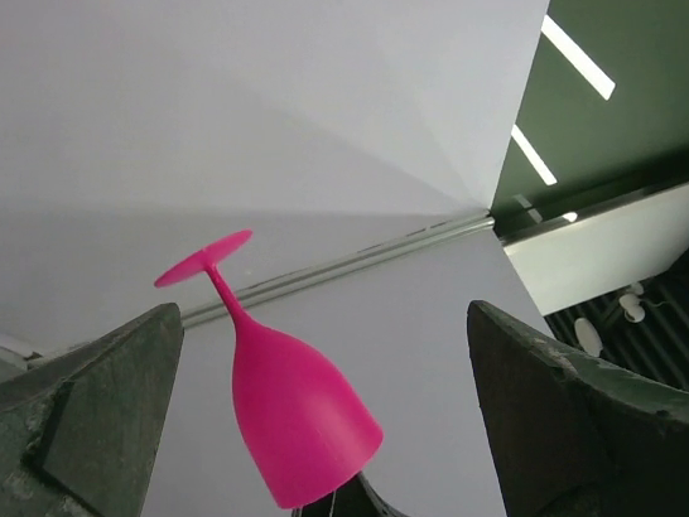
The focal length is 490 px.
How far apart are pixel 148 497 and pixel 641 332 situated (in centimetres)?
237.4

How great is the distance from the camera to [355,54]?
578 millimetres

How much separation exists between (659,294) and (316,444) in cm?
243.4

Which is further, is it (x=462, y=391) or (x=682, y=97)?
(x=682, y=97)

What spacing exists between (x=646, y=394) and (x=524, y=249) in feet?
5.376

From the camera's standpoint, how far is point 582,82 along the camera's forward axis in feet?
4.664

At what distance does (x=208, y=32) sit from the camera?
19.38 inches

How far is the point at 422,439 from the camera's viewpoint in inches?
32.25

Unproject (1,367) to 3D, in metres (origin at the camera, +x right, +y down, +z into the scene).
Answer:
(-0.584, 0.186, 0.816)

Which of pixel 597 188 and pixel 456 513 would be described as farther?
pixel 597 188

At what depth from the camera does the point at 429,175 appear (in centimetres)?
84.7

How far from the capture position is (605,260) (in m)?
1.927

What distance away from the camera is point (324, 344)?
36.24 inches

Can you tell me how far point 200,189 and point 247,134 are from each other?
4.49 inches

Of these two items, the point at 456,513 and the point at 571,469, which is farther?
the point at 456,513

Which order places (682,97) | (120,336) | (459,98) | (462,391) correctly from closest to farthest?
(120,336) < (459,98) < (462,391) < (682,97)

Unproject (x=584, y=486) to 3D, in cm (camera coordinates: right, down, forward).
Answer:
(4.0, 3.8, 8.3)

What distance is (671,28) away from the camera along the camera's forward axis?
1339mm

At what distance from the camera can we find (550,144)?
1597 millimetres

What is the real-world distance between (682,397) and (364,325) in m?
0.857

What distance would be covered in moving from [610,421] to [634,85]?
1.727m

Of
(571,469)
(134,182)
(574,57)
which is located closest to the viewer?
(571,469)

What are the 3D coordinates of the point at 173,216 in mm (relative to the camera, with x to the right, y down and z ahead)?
(-248, -61, 704)
